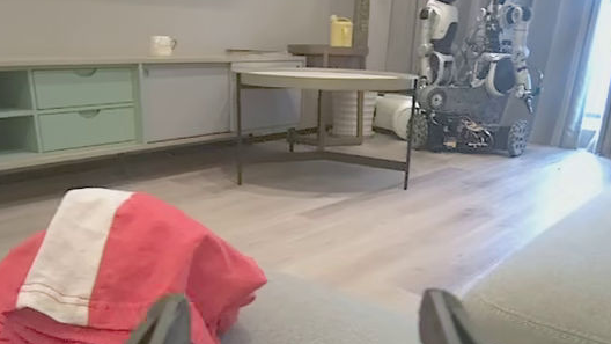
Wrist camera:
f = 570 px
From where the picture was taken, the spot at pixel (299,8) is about 3.55 metres away.
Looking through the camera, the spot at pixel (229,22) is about 3.13 metres away.
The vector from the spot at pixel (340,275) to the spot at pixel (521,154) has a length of 2.19 metres.
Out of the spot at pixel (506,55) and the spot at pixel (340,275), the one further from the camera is the spot at pixel (506,55).
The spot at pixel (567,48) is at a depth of 3.61 metres.
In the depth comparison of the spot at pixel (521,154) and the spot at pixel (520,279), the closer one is the spot at pixel (520,279).
